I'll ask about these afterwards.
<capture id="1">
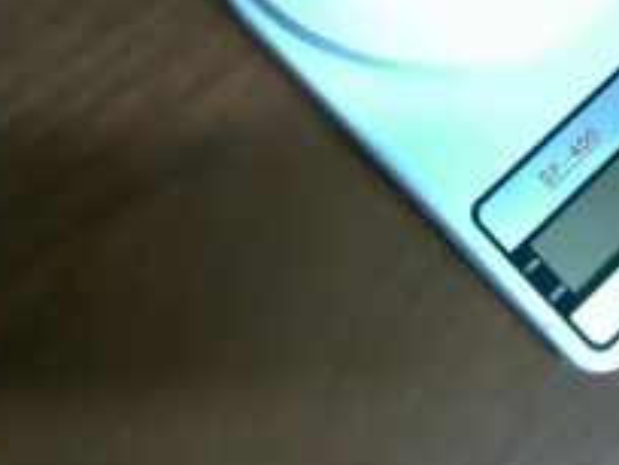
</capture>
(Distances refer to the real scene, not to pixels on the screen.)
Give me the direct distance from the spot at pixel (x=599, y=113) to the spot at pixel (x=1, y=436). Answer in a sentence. The direct distance between the spot at pixel (x=599, y=113) and the spot at pixel (x=1, y=436) works out to 7.6 inches.
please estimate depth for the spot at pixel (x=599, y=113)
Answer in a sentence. The estimated depth of the spot at pixel (x=599, y=113) from the camera is 11.0 inches.
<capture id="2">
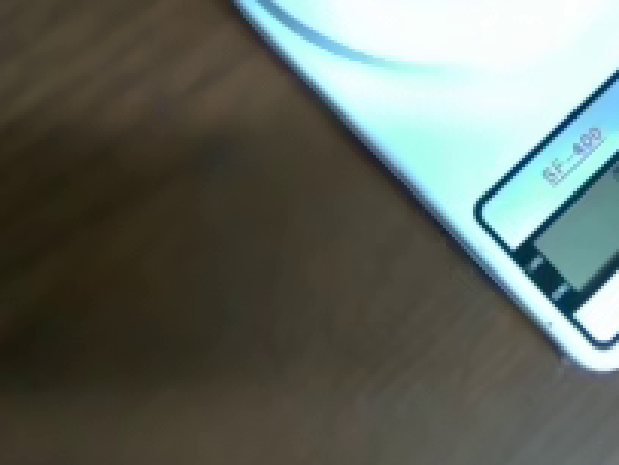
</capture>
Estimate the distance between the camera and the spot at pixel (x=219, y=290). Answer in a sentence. The camera's distance to the spot at pixel (x=219, y=290) comes out to 11.7 inches.
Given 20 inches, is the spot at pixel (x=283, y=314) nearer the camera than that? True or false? true
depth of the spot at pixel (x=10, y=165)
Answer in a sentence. From the viewpoint of this photo, the spot at pixel (x=10, y=165) is 12.3 inches away.
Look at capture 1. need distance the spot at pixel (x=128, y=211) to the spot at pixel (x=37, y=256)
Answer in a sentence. The estimated distance from the spot at pixel (x=37, y=256) to the spot at pixel (x=128, y=211) is 1.2 inches.
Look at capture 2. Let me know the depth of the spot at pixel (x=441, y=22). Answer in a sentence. The spot at pixel (x=441, y=22) lies at roughly 10.5 inches from the camera.
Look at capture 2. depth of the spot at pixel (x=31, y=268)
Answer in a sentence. In camera coordinates, the spot at pixel (x=31, y=268) has a depth of 12.0 inches.
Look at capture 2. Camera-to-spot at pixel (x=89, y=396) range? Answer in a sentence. The image puts the spot at pixel (x=89, y=396) at a depth of 11.6 inches.
